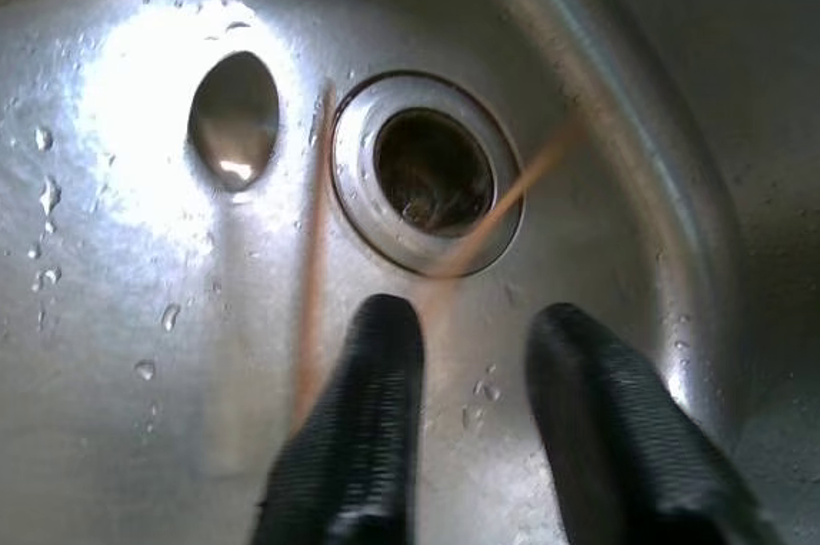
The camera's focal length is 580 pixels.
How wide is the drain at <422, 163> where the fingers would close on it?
Probably around 79 mm.

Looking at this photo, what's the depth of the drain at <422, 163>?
Approximately 267 mm.

